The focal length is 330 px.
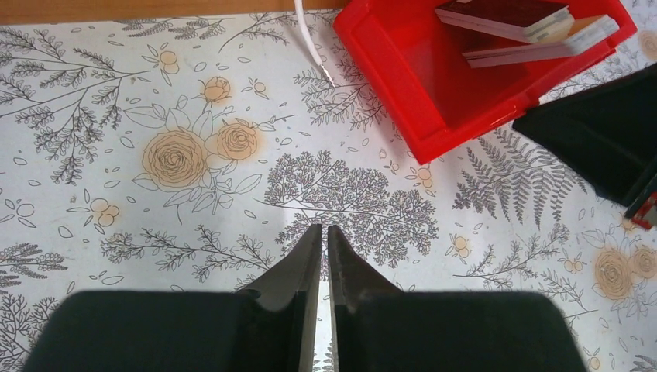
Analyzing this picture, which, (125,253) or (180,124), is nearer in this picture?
(125,253)

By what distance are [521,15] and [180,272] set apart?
0.292 metres

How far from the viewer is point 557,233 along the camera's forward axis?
0.920ft

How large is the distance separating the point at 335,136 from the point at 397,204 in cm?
6.8

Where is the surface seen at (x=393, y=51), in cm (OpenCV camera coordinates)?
(4.3, -9.4, 22.7)

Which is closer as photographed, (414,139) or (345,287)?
(345,287)

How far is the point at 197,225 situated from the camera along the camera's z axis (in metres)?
0.210

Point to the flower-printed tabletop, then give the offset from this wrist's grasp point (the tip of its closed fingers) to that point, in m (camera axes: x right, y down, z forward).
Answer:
(117,194), offset (-0.128, -0.015, 0.053)

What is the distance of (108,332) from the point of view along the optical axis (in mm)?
31

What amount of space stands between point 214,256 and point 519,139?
0.266 meters

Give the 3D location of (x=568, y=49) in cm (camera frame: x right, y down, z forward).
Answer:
(15.6, -9.2, 21.6)

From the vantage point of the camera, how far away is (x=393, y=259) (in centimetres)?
23.9

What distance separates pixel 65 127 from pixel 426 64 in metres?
0.262

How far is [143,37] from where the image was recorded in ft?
0.737

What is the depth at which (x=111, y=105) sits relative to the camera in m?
0.211

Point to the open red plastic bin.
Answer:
(388, 86)

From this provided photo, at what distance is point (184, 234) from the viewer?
0.680ft

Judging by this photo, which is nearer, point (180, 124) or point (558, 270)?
point (180, 124)

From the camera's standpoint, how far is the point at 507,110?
210mm
